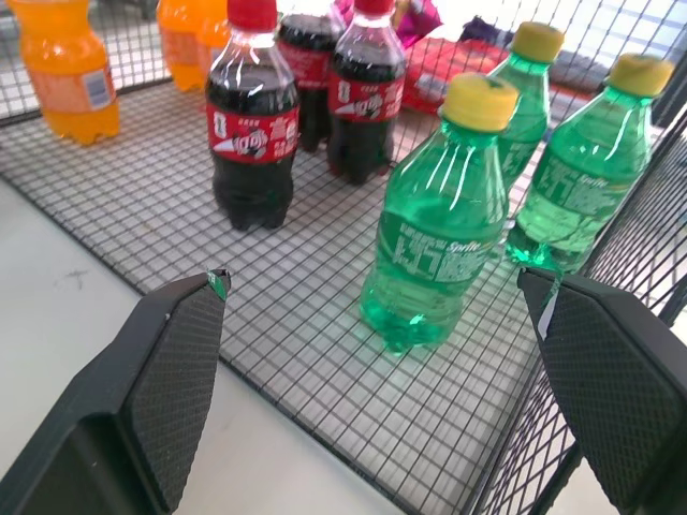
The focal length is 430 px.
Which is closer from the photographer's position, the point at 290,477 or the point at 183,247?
the point at 290,477

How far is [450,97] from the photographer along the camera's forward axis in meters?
0.179

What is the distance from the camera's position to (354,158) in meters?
0.370

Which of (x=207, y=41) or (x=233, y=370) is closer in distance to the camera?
(x=233, y=370)

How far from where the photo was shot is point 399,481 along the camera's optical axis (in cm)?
21.5

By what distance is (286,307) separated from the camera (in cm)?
28.7

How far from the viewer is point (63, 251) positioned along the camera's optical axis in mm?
292

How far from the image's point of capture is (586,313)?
0.247 feet

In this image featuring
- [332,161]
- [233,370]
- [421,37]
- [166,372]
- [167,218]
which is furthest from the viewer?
[421,37]

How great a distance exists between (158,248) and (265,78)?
0.144m

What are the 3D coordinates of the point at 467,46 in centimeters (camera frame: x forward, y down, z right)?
(56.2, -28.4, 17.4)

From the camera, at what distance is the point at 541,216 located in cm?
30.1

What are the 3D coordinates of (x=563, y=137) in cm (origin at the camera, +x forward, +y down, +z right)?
(27.6, -7.9, 14.8)

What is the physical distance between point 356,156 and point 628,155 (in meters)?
0.199

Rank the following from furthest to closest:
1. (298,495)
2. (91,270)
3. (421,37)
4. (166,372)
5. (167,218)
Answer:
1. (421,37)
2. (167,218)
3. (91,270)
4. (298,495)
5. (166,372)

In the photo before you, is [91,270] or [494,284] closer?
[91,270]

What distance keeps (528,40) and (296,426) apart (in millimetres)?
263

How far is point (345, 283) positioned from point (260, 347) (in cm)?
8.2

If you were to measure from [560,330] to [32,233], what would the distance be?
343 millimetres

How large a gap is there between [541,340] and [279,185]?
0.248 metres

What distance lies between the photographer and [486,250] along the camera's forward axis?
209 millimetres

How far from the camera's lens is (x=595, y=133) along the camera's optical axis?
262 millimetres

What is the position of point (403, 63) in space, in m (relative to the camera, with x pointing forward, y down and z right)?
(0.325, -0.150, 0.050)
